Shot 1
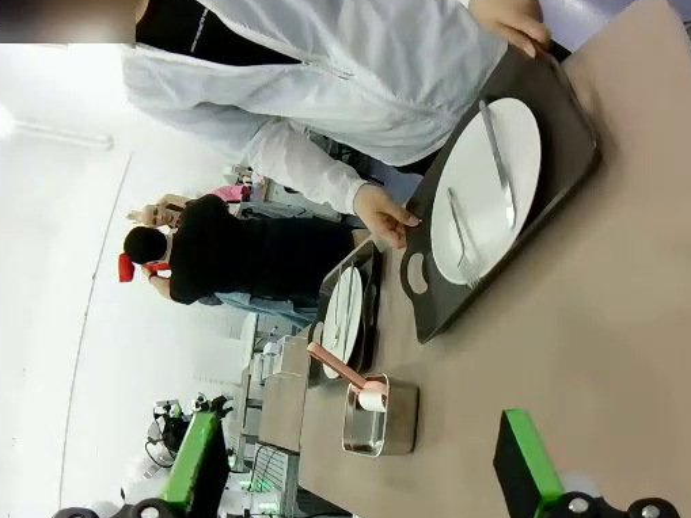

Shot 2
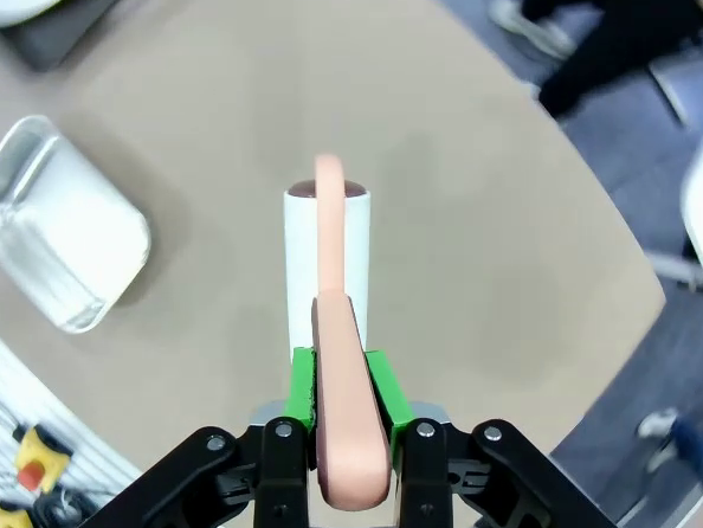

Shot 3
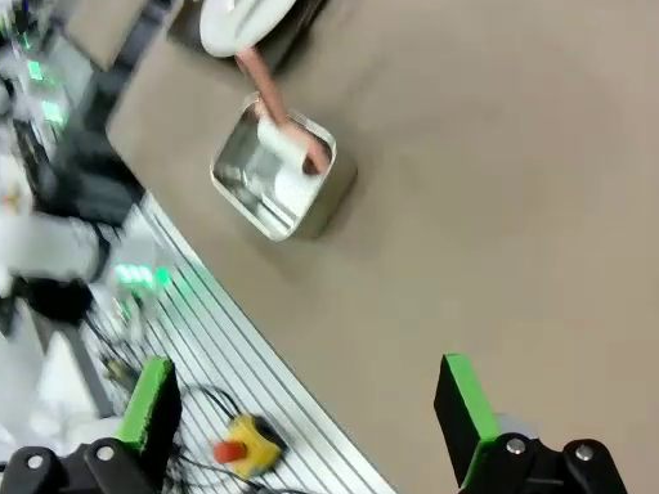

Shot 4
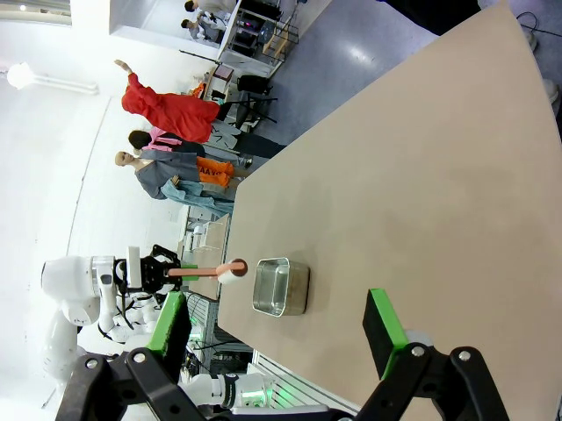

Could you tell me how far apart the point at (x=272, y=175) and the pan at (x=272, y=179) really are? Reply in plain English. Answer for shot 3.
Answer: About 5 millimetres.
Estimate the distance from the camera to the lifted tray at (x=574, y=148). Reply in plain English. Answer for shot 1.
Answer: Its depth is about 468 millimetres.
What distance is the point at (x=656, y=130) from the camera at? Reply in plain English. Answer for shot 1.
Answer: Around 378 millimetres.
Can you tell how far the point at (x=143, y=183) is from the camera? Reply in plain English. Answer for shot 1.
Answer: 5336 millimetres.
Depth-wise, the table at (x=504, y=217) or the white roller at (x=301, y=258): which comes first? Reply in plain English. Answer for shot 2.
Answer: Looks like the white roller.
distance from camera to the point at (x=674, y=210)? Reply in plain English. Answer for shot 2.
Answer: Approximately 1441 millimetres.
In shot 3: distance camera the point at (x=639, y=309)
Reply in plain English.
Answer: The camera is 320 millimetres from the point at (x=639, y=309).
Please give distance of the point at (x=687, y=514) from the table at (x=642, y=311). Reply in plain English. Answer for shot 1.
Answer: It's about 173 millimetres.
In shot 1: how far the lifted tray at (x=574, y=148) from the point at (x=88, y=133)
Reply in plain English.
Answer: roughly 5510 millimetres
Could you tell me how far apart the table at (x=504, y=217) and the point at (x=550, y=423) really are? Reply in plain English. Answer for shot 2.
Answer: ~267 millimetres
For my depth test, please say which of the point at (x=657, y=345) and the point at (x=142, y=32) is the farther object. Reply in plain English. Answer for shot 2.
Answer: Looks like the point at (x=657, y=345).
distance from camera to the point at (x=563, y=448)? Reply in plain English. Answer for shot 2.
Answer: 1566 millimetres.
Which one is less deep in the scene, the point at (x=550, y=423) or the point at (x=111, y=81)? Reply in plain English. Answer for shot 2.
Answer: The point at (x=111, y=81) is closer to the camera.
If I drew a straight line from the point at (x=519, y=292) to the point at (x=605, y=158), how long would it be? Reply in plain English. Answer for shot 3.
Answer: Estimated: 142 millimetres.
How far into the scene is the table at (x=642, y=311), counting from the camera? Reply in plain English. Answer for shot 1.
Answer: Depth: 359 millimetres.
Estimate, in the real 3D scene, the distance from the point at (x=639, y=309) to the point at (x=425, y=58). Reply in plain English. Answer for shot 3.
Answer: Approximately 339 millimetres.
